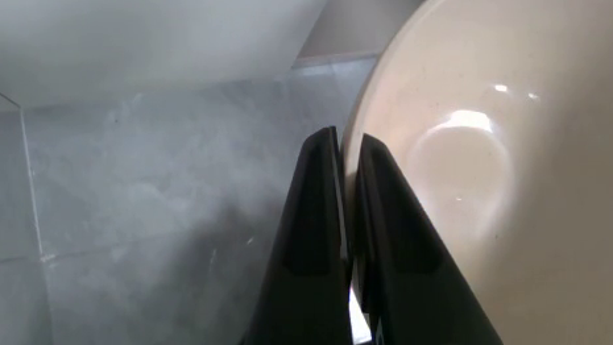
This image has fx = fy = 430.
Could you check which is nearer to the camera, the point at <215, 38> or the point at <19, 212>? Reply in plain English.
The point at <215, 38>, it seems.
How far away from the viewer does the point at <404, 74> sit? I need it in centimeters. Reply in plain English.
Approximately 13.7 centimetres.
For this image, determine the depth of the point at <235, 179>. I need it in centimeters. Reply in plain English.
77.6 centimetres or so.
